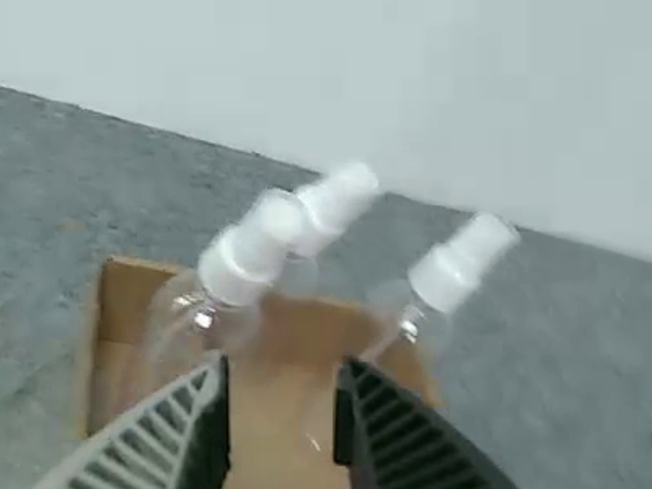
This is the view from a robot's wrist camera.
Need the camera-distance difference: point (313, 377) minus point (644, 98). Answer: -165 millimeters
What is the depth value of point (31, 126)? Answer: 474 millimeters
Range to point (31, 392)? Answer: 329 millimeters
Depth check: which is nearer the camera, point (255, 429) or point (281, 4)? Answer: point (255, 429)
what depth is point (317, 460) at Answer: 367 millimeters
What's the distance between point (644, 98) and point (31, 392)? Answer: 471 millimeters
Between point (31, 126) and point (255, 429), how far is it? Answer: 253 millimeters
